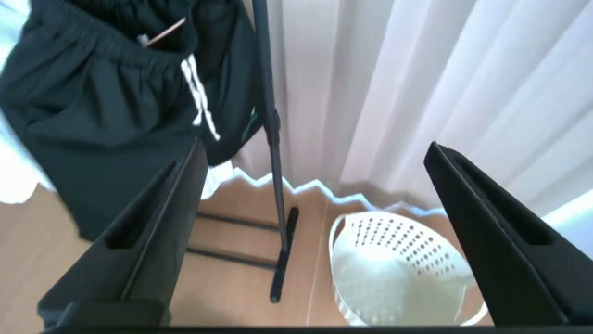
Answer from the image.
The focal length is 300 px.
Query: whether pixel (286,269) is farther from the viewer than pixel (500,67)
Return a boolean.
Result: True
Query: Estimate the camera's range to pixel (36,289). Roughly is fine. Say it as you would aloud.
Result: One hundred ten centimetres
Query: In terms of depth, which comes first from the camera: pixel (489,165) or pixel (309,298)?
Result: Pixel (489,165)
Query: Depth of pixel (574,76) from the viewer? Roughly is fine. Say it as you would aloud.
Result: Sixty-three centimetres
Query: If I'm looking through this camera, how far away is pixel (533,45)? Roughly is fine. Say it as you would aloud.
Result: Sixty centimetres
